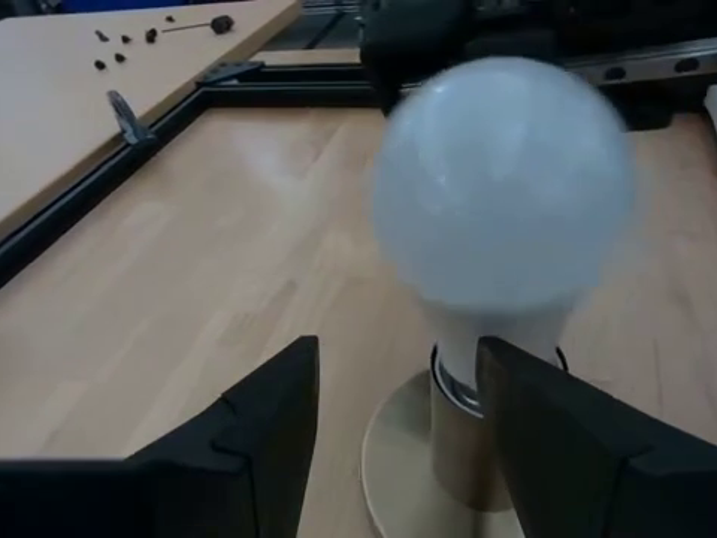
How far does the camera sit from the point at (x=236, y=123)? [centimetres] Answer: 50.0
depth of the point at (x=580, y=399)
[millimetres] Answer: 74
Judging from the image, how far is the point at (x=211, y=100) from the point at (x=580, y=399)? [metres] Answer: 0.543
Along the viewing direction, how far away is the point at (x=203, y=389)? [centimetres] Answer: 24.9
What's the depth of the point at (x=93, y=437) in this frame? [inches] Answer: 9.2
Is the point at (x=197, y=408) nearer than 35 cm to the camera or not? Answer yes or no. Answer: Yes.
